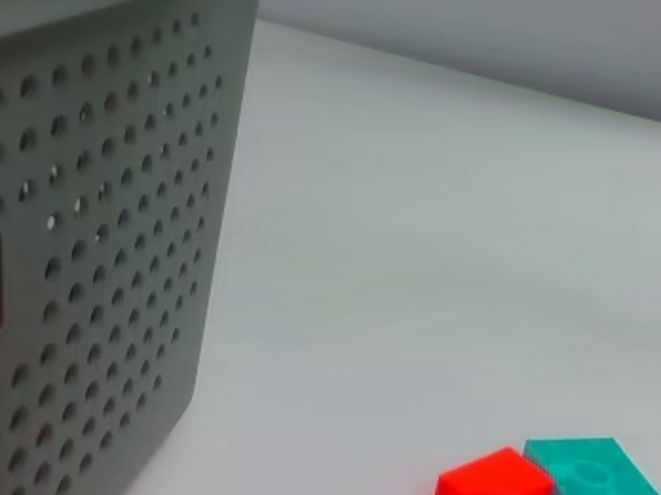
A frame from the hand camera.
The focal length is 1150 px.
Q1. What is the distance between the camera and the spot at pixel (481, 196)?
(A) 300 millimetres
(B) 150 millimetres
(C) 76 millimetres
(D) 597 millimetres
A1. (D) 597 millimetres

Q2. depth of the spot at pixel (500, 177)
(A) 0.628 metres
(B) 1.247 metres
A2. (A) 0.628 metres

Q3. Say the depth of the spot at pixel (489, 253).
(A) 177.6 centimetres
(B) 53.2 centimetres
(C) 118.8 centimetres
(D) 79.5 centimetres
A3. (B) 53.2 centimetres

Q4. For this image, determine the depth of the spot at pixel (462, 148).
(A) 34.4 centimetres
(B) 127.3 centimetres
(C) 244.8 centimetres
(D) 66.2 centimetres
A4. (D) 66.2 centimetres

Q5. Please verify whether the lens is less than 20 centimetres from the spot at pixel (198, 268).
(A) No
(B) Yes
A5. (A) No

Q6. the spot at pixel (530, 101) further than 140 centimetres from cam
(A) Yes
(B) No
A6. (B) No

